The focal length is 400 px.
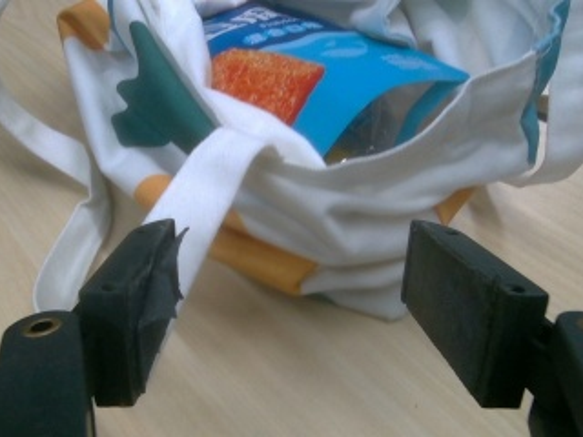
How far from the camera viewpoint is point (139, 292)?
0.224 ft

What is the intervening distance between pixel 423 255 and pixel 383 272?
9.8 centimetres

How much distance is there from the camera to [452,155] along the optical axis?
17.1 cm

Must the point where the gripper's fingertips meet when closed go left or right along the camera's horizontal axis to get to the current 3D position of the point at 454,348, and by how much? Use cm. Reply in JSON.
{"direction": "right", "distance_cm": 3.5}

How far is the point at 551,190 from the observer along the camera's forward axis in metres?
0.305

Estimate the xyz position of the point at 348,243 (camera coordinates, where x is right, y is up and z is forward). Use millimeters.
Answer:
(23, -10, 164)

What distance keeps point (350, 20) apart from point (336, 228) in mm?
179

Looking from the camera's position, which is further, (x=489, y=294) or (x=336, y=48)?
(x=336, y=48)

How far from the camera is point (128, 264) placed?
0.073 meters

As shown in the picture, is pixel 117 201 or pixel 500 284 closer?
pixel 500 284

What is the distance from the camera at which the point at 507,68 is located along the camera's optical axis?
0.149 metres

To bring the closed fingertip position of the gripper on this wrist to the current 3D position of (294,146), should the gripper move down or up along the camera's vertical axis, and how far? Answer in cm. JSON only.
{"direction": "up", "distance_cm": 3.8}

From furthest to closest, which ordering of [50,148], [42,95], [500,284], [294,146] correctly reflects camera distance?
[42,95] > [50,148] > [294,146] > [500,284]

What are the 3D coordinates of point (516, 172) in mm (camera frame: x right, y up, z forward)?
(100, 21, 186)

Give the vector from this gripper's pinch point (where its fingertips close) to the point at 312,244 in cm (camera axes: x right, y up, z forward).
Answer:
(1.0, -0.2, 4.9)

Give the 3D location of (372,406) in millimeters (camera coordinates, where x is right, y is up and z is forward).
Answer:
(37, -88, 188)

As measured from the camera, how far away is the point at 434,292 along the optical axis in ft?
0.297

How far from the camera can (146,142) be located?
0.206m

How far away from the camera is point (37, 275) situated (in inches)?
8.51

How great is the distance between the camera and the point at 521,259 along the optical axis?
0.261m

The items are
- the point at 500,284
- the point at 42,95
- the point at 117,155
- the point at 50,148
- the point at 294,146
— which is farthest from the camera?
the point at 42,95

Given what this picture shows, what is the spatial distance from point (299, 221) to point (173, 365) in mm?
100

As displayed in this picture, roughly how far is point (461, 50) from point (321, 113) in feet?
0.388

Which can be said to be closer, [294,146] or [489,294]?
[489,294]

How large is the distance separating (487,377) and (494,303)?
0.046 feet

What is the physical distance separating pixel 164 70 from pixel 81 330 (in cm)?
14.9

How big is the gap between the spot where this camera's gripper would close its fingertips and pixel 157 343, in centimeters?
4.7
